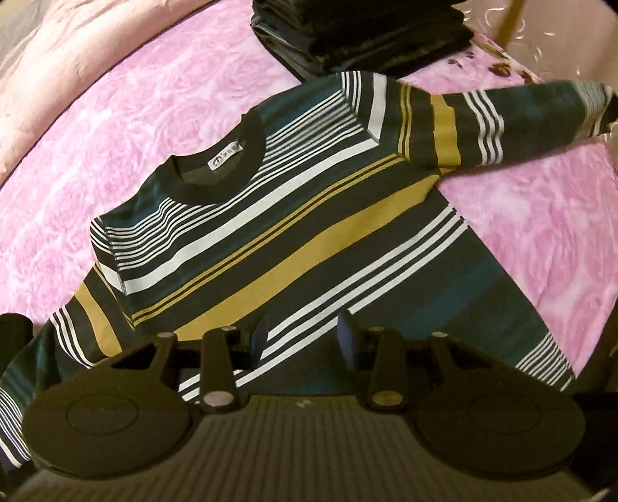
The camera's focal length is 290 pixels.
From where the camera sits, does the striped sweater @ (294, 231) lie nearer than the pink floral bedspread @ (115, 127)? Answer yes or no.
yes
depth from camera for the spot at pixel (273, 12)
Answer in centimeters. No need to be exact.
33 cm
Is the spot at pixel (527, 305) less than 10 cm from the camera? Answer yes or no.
no
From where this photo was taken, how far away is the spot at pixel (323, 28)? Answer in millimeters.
282 mm
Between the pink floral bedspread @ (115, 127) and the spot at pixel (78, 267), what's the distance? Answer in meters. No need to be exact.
0.28 m
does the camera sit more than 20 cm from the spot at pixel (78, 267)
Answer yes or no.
yes
